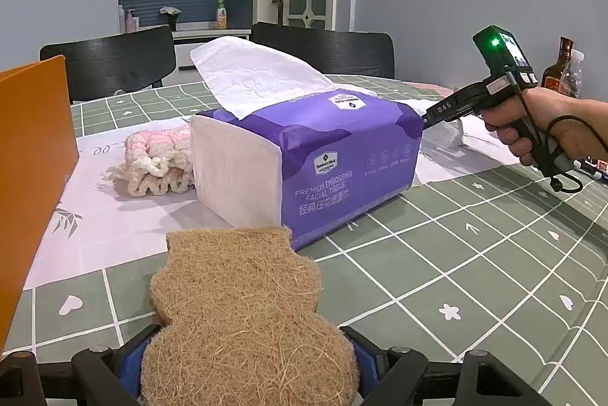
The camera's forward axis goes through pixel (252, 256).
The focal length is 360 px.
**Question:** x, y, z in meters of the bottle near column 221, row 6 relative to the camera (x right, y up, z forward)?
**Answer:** (-0.187, 1.525, 1.884)

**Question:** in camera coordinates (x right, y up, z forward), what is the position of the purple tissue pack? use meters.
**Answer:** (0.029, 0.043, 0.180)

